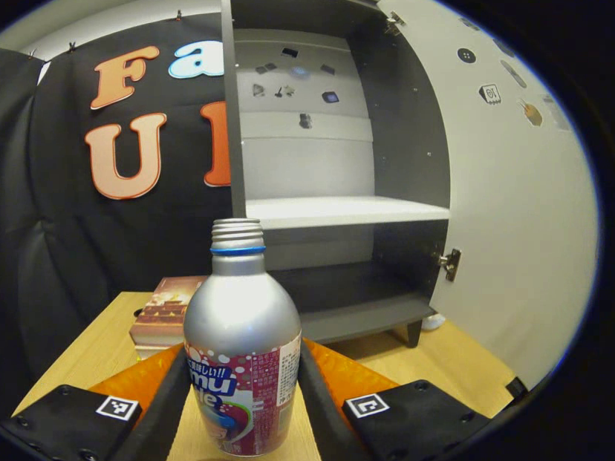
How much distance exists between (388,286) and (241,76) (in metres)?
0.658

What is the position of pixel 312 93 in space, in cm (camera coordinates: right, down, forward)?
(4.1, -40.7, 53.3)

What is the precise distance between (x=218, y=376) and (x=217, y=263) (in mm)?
65

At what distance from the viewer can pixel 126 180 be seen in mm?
578

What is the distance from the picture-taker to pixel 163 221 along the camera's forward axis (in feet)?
2.086

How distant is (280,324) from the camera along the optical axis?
10.2 cm

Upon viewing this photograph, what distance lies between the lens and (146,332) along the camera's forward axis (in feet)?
1.027

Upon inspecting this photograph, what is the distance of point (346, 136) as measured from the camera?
0.579m

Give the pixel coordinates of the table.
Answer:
[436, 361]

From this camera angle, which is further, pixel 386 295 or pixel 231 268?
pixel 386 295

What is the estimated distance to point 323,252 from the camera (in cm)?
58.0

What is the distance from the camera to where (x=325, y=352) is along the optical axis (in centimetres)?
12.2

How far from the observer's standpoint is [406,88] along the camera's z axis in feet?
1.315

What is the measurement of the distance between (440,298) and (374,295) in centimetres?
13.4

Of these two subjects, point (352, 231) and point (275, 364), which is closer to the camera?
point (275, 364)

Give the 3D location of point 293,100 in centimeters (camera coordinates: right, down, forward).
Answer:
(-1.1, -37.4, 52.5)

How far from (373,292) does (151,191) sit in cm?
68.7

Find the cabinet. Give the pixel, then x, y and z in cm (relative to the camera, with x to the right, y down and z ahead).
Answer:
(339,212), at (4.4, -2.7, 31.5)
